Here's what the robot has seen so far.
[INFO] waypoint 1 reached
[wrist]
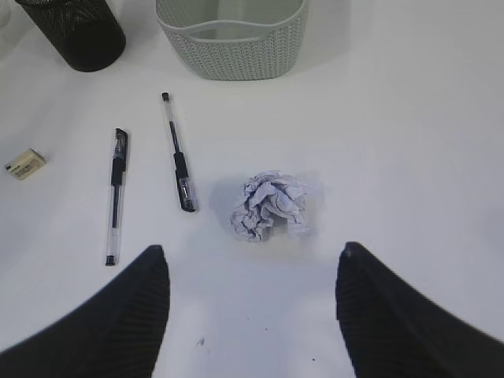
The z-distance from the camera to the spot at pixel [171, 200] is thirty-nine centimetres.
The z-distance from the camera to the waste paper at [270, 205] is thirty-three centimetres.
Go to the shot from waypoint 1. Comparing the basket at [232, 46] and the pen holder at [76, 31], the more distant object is the pen holder.
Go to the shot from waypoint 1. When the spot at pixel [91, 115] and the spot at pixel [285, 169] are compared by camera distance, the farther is the spot at pixel [91, 115].
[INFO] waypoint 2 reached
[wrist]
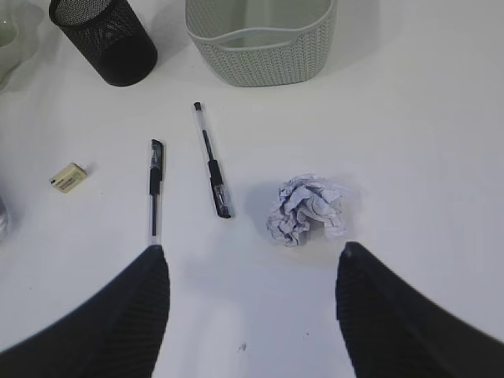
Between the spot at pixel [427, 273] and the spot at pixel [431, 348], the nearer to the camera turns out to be the spot at pixel [431, 348].
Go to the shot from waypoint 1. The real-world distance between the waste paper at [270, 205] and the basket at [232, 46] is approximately sixteen centimetres.
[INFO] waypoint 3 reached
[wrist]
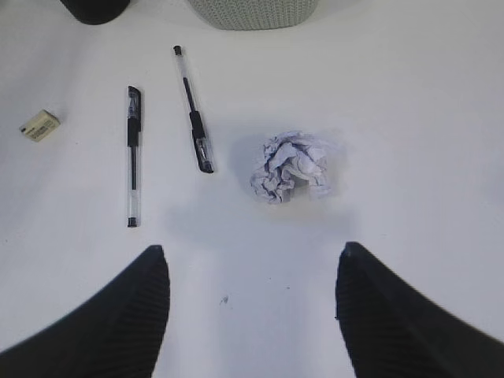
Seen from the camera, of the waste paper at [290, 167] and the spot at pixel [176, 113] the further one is the spot at pixel [176, 113].
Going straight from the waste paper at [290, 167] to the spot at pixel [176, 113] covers fifteen centimetres.
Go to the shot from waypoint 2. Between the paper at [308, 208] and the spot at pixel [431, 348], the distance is twenty-seven centimetres.
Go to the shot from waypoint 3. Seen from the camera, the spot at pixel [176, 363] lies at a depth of thirty-three centimetres.
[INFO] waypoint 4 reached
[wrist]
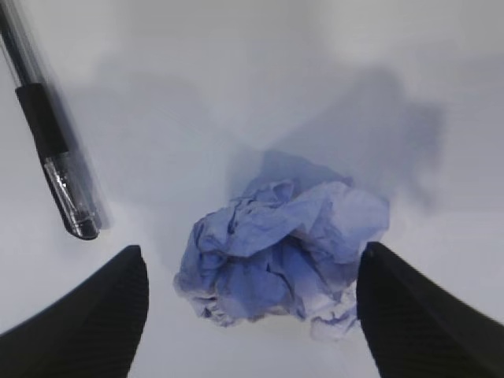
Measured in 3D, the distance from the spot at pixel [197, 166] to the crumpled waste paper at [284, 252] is six centimetres.
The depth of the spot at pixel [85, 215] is seventeen centimetres.
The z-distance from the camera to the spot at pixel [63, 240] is eighteen centimetres.
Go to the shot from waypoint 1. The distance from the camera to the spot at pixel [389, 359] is eight centimetres.
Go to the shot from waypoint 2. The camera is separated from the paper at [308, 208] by thirty-three centimetres.
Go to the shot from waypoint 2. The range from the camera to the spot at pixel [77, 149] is forty-seven centimetres.
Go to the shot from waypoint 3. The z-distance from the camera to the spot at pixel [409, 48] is thirty-seven centimetres.
